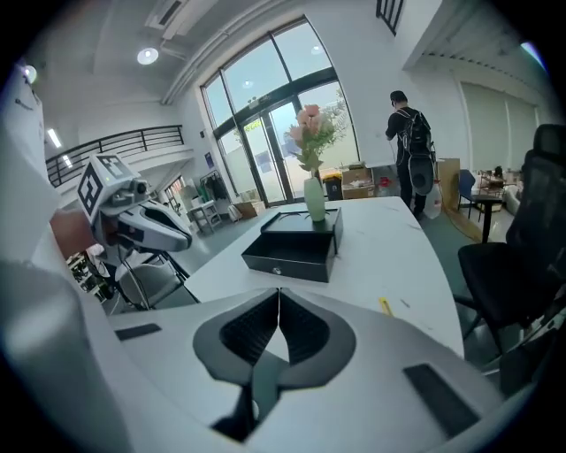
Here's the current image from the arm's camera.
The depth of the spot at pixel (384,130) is 1.70 metres.
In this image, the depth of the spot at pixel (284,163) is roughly 3.12 metres.
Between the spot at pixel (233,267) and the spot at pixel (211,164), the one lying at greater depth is the spot at pixel (211,164).
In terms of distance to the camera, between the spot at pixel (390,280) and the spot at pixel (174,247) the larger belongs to the spot at pixel (390,280).
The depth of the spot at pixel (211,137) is 3.26 metres.
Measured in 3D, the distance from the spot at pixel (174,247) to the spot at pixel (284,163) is 3.33 metres.
